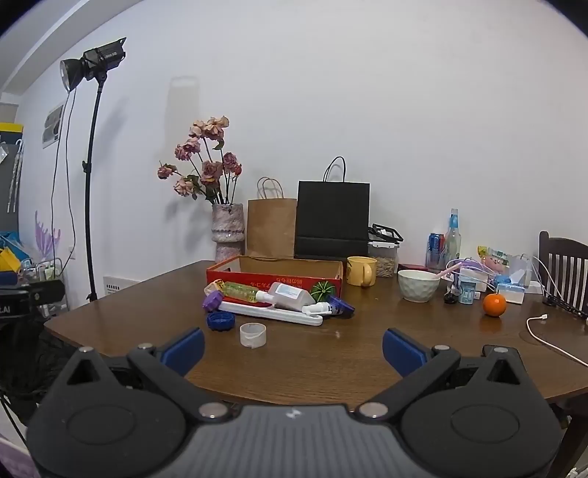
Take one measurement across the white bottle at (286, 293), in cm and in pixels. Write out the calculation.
Physical size ≈ 4.9 cm
Edges: (282, 308), (289, 285)
Size in pixels = sqrt((289 - 282)^2 + (308 - 285)^2) = 24 px
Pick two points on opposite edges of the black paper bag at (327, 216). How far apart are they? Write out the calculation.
Physical size ≈ 25.2 cm
Edges: (296, 215), (368, 219)
Size in pixels = sqrt((368 - 296)^2 + (219 - 215)^2) = 72 px
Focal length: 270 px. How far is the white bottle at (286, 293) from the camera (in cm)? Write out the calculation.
Depth = focal length * physical size / size in pixels = 270 * 4.9 / 24 = 55.1 cm
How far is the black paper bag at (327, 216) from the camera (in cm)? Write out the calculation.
Depth = focal length * physical size / size in pixels = 270 * 25.2 / 72 = 94.5 cm
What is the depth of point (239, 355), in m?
0.407
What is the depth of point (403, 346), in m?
0.106
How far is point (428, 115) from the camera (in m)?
0.870
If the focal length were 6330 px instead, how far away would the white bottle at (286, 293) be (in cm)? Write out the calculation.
Depth = focal length * physical size / size in pixels = 6330 * 4.9 / 24 = 1292.4 cm
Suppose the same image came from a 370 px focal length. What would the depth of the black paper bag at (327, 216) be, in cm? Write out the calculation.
Depth = focal length * physical size / size in pixels = 370 * 25.2 / 72 = 129.5 cm
